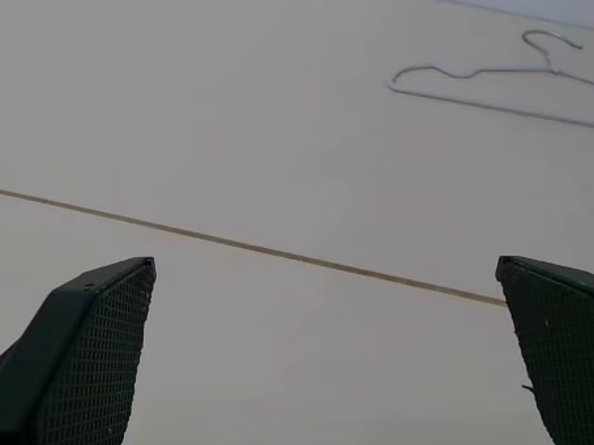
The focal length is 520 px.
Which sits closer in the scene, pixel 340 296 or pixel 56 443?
pixel 56 443

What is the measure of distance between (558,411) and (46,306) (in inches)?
3.18

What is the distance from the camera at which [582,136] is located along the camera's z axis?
0.40 m

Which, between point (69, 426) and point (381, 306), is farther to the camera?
point (381, 306)

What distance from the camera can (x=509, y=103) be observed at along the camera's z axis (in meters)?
0.41

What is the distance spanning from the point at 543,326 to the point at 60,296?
3.06 inches

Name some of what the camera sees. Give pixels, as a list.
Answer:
- wire hanger (542,82)

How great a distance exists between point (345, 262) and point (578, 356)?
0.17 m

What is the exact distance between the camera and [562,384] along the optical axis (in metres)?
0.08

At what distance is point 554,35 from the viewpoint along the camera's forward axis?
53.3cm

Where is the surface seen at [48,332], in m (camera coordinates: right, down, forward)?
(-0.033, 0.014, 0.065)

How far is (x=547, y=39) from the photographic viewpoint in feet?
1.72

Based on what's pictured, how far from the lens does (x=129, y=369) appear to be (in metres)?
0.09

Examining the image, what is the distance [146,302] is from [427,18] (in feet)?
1.65

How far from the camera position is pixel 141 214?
0.844ft

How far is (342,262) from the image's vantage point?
24.8cm

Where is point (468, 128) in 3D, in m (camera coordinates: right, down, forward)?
(0.124, -0.068, 0.376)

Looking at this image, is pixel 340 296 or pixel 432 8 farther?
pixel 432 8
